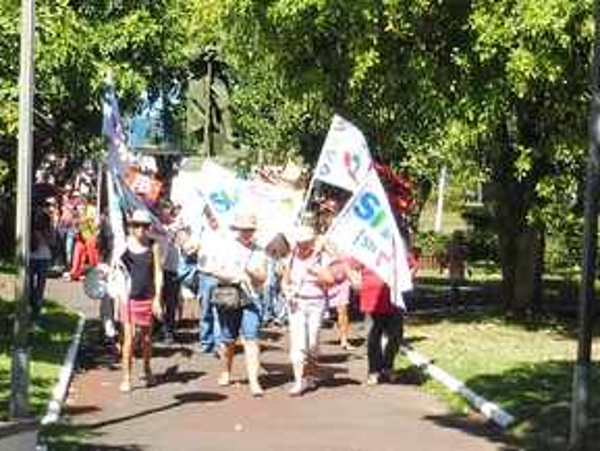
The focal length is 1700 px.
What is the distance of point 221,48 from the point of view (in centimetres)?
2201

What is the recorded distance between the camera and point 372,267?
1338 cm

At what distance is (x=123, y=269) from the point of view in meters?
13.5

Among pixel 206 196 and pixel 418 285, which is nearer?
pixel 206 196

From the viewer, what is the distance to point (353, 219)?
1349 cm

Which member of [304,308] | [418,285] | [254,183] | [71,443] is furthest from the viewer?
[418,285]

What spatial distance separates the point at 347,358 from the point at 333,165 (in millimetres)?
2268

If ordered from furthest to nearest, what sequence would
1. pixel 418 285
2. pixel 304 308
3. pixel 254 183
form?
pixel 418 285 > pixel 254 183 > pixel 304 308

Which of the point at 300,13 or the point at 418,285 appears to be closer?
the point at 300,13

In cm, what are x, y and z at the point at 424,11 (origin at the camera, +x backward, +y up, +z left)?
(-1783, 223, -129)

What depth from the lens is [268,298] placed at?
62.5 feet

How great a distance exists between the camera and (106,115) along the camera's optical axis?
41.6 feet

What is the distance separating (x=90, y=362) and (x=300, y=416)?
3.83m

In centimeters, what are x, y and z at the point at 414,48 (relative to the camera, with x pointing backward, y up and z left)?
(-1839, 190, -122)

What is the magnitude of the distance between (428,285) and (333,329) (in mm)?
8743

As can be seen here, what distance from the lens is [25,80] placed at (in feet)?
33.8

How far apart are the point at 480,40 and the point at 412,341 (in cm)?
315

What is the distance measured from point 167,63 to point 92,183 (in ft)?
39.2

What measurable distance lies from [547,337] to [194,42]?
840 cm

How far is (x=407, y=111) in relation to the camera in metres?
21.0

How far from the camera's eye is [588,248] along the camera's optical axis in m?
9.48

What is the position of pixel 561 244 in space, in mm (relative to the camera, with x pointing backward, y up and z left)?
(-30289, -330, -4604)

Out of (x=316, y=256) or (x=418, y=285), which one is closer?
(x=316, y=256)
